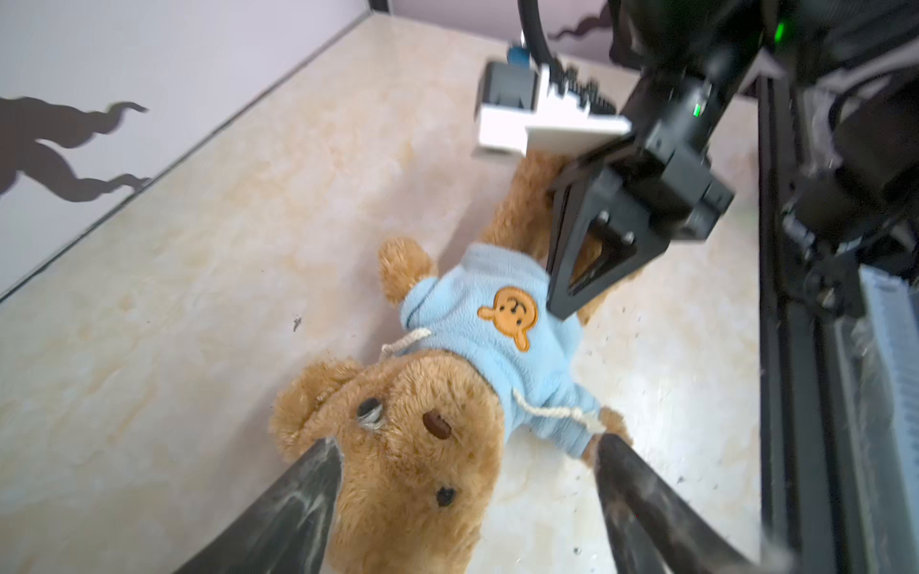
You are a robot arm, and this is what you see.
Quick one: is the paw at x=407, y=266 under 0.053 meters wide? Yep
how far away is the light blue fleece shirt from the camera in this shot 0.205 meters
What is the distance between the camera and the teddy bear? 0.156 meters
